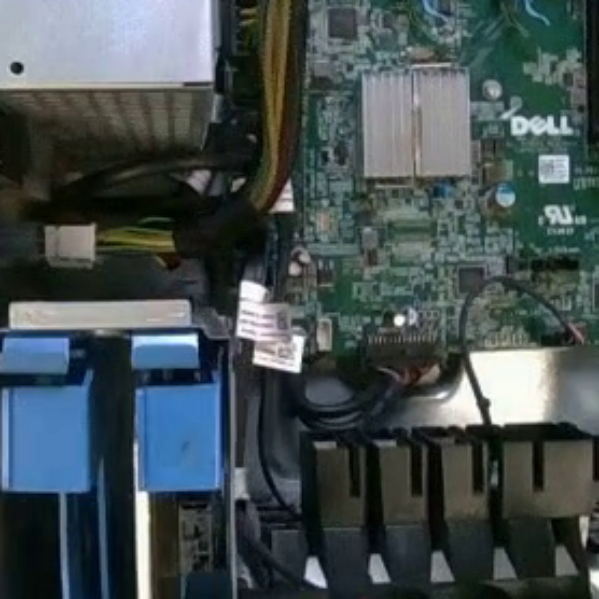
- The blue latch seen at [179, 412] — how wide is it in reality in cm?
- Roughly 2.1 cm.
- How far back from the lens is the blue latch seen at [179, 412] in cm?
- Roughly 20.7 cm.
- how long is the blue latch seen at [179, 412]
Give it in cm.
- Roughly 3.9 cm.
